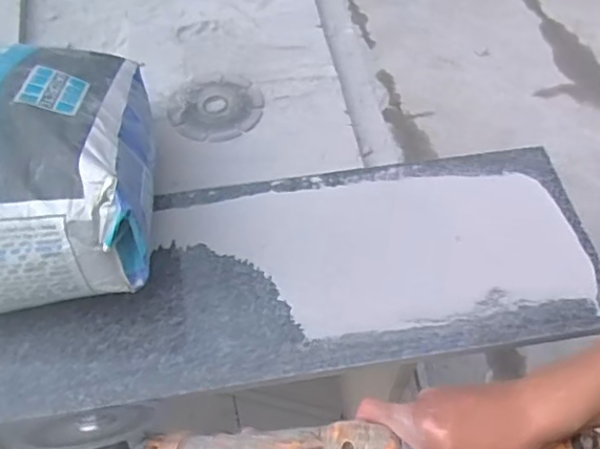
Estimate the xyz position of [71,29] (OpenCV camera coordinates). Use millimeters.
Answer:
(-300, -256, 794)

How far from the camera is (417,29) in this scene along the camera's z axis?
1894 mm

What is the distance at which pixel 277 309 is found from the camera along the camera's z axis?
0.524m

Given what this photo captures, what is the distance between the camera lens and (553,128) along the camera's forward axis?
1.646 metres

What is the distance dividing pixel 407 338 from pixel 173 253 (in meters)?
0.223

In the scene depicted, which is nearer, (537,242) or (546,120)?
(537,242)

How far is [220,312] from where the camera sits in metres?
0.521

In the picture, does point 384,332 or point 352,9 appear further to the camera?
point 352,9

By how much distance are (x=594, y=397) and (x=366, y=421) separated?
0.147 metres

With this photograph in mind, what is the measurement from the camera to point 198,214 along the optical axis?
1.903 feet

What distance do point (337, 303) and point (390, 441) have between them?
0.150 metres

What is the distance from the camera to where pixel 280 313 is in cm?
52.3

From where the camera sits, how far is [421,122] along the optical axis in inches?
65.52

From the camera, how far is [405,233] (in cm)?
57.1

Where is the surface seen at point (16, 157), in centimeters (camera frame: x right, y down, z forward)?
(-20.8, -4.9, 44.4)

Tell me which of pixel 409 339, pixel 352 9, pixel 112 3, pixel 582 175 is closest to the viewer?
pixel 409 339

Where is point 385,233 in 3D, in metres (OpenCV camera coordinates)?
(0.080, 0.008, 0.570)

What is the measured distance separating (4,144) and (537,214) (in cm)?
46.9

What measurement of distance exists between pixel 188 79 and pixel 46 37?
228 mm

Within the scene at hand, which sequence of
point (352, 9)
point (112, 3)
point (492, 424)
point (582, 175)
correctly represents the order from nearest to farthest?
point (492, 424) → point (112, 3) → point (582, 175) → point (352, 9)

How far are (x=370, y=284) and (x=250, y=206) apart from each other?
0.457 feet

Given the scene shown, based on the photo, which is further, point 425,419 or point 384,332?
point 384,332

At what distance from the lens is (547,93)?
5.562ft
